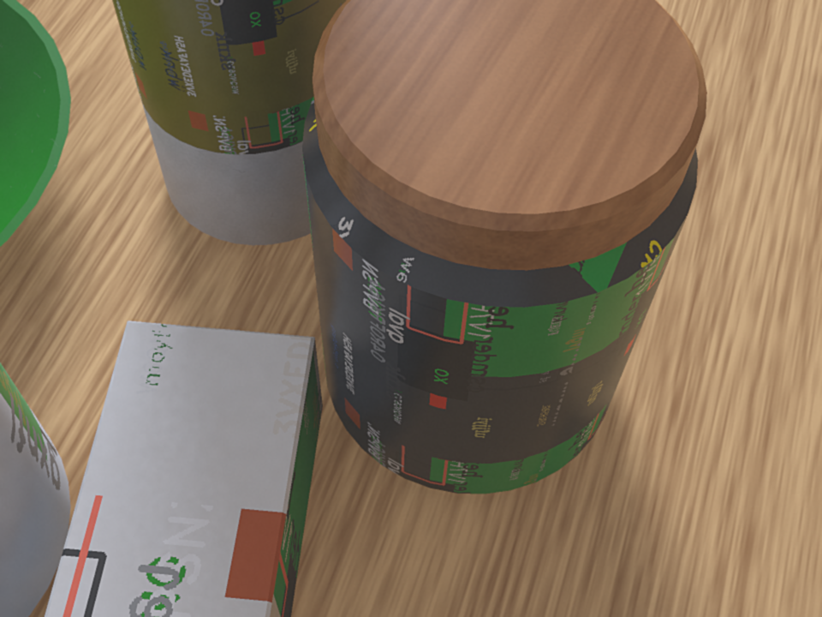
Q1. Between pixel (516, 488) and the jar at (492, 221), which is nearer the lens? Format: JSON
A1. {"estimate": "jar at (492, 221)"}

Q2. Between pixel (13, 71) and pixel (454, 150), which is nearer the lens? Format: JSON
A2. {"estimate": "pixel (454, 150)"}

Q3. Between pixel (734, 129) and pixel (382, 264), which is nearer the lens? Format: JSON
A3. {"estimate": "pixel (382, 264)"}

Q4. What's the camera's distance to pixel (332, 119)? [cm] No need to be exact. Format: JSON
A4. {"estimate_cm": 17}

Q5. Need depth of pixel (458, 207) from the camera. [cm] No need to be exact. Format: JSON
A5. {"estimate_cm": 16}

Q6. Please compute the straight-line distance between pixel (734, 129) and the jar at (492, 221). [cm] No need to be exact. Format: JSON
A6. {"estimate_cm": 19}

